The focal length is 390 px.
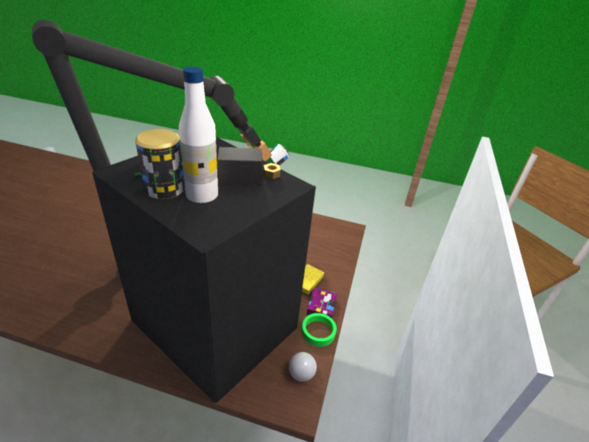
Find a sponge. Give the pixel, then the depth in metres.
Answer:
[311,279], 1.193 metres

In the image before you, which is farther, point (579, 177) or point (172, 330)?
point (579, 177)

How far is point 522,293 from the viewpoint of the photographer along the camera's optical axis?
0.67 metres

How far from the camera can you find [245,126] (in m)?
1.07

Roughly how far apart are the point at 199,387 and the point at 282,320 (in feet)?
0.81

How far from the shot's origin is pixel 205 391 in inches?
35.53

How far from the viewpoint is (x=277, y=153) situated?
3.985 ft

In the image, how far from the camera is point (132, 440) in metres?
1.46

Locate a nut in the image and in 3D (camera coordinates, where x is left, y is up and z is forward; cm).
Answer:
(272, 171), at (4.6, 10.2, 80.4)

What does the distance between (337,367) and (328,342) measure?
81.6 centimetres

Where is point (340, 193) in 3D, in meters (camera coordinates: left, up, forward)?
(-0.344, 0.207, 2.934)

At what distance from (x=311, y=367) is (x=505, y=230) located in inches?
20.59

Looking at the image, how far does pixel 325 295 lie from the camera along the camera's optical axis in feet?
3.76

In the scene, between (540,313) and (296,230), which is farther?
(540,313)

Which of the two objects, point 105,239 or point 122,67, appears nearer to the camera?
point 122,67

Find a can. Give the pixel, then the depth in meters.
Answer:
[160,163], 0.675 meters

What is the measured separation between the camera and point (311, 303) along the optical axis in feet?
3.67

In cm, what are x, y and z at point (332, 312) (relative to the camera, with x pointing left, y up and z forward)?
(-10.6, -25.7, 109.7)

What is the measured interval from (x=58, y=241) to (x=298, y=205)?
0.93m

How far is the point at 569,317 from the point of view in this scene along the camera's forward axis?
212.0cm
